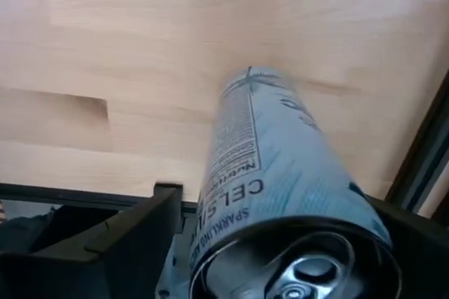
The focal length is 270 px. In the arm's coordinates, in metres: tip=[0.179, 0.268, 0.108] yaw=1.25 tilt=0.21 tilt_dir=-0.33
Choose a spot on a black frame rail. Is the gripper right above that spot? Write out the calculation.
Black frame rail: pixel (444, 124)
Spot straight below the gripper: (252, 91)
Offset right in the image ≈ 0.153 m
Offset up in the image ≈ -0.023 m
Image right, in the arm's axes = (cos(yaw), sin(yaw)) = (cos(1.25), sin(1.25)) = (0.315, 0.949)
Image up, in the arm's axes = (-sin(yaw), cos(yaw)) = (-0.949, 0.315)
Move = offset right × image right + offset up × image up = 0.153 × (0.315, 0.949) + (-0.023) × (-0.949, 0.315) = (0.070, 0.138) m
Goal = tip + move = (0.179, 0.268) + (0.070, 0.138) = (0.249, 0.406) m
Distance to move = √(0.070² + 0.138²) = 0.155 m
Lined up (within 0.02 m)? 0.155 ≥ 0.02, so no
